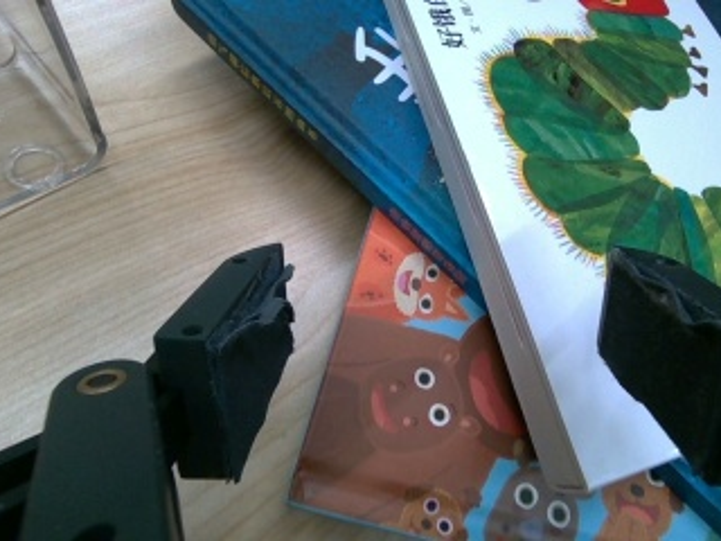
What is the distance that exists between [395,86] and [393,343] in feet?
0.265

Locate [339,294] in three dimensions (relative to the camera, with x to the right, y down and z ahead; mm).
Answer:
(-6, 7, 154)

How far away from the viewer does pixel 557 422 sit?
0.108 metres

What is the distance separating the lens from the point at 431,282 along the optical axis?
0.137 m

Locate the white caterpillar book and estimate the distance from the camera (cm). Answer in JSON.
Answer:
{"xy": [641, 192], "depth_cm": 13.6}

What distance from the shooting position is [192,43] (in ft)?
0.592

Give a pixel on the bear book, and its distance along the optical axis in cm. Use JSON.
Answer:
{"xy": [415, 395], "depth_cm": 12.4}

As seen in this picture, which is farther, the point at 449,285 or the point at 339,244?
the point at 339,244

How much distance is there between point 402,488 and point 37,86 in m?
0.164

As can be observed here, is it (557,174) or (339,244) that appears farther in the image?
(339,244)

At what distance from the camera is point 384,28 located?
162 millimetres

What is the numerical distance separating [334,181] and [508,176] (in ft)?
0.205

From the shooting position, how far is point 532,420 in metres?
0.115

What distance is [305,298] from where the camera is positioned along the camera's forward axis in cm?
15.1

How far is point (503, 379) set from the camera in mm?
130

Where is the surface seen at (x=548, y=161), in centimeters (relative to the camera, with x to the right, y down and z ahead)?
(5.3, -3.1, 13.4)

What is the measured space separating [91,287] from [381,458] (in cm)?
9.3

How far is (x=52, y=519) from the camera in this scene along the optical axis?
0.050m

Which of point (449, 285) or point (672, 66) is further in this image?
point (672, 66)
